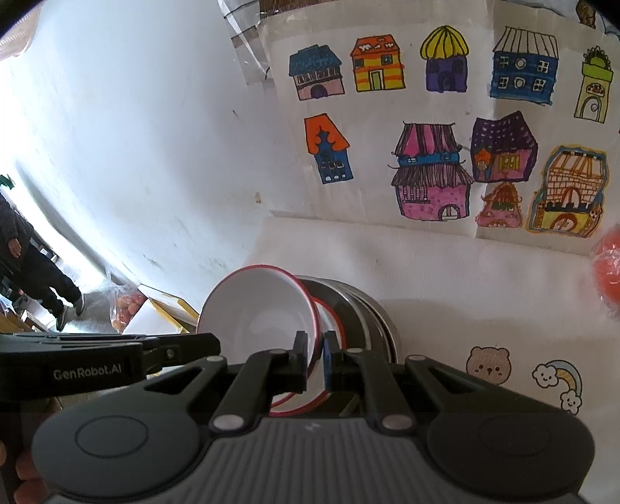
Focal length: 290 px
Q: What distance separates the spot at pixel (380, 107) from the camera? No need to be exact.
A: Roughly 20 cm.
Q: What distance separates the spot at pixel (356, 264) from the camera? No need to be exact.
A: Roughly 28 cm.
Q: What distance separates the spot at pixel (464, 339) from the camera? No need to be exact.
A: Roughly 20 cm.
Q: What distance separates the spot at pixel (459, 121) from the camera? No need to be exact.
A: Roughly 18 cm.
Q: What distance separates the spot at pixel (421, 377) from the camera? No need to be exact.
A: Roughly 8 cm.
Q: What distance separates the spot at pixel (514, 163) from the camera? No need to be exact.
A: Roughly 19 cm.
